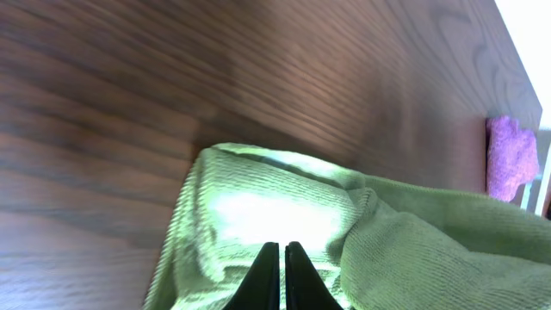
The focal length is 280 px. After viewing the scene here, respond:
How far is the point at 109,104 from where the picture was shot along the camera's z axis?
12.1 cm

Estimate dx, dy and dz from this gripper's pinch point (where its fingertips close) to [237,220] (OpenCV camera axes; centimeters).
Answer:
(-2.2, 0.3, 6.4)

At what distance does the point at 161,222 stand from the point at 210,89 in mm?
74

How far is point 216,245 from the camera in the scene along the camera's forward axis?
15.6cm

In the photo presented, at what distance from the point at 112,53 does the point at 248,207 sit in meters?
0.100

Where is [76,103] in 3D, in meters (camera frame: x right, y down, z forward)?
(-0.083, -0.021, 0.114)

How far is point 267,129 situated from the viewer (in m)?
0.177

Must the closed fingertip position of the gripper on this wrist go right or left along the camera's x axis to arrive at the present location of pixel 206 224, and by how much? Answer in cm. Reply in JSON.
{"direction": "left", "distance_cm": 3.7}

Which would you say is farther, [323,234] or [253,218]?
[323,234]

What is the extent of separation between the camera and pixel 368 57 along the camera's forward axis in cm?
23.0

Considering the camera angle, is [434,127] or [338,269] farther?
[434,127]

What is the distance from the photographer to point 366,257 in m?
0.184

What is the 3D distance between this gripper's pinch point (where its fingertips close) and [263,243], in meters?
0.081

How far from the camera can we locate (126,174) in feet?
0.427

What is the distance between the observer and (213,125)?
0.505 feet

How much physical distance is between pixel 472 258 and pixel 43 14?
9.13 inches

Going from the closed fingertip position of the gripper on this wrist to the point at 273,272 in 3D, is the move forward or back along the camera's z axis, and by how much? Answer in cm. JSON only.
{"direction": "back", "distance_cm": 2.3}

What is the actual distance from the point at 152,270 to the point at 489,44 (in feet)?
1.681

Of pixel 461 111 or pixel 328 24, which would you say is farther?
pixel 461 111

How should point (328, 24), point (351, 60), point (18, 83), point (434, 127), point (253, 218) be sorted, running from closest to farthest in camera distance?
point (18, 83) < point (253, 218) < point (328, 24) < point (351, 60) < point (434, 127)

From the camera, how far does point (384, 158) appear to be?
27.0 centimetres

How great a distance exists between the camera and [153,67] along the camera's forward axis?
0.130 m

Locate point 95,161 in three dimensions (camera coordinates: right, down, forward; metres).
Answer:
(-0.080, 0.003, 0.121)

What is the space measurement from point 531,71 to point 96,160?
78.1cm

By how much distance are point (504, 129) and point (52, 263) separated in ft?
1.840

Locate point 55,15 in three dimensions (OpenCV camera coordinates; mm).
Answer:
(-85, -54, 106)

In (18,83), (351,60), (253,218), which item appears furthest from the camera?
(351,60)
